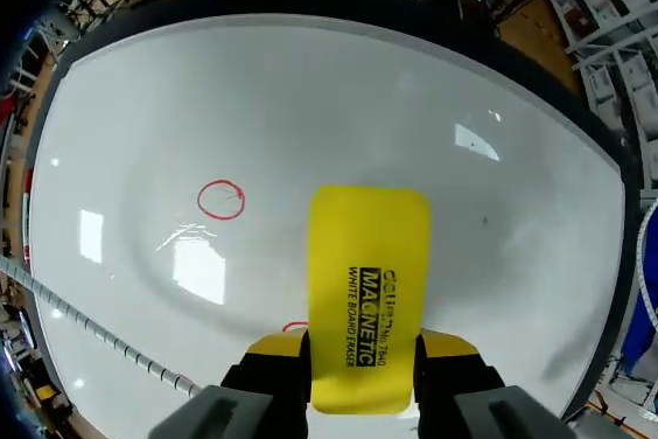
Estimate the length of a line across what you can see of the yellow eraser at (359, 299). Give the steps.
Real size: about 4.5 cm
Opposite edges: (309, 298), (422, 302)
Size in the image = sqrt((422 - 309)^2 + (302 - 298)^2) = 113 px
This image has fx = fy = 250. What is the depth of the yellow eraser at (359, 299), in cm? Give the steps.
Distance from the camera = focal length * real size / size in the image = 250 * 4.5 / 113 = 10.0 cm
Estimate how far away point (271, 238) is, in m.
0.144
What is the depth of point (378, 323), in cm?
9.3
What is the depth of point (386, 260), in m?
0.094
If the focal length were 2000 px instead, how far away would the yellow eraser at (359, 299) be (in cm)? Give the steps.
Distance from the camera = focal length * real size / size in the image = 2000 * 4.5 / 113 = 79.6 cm
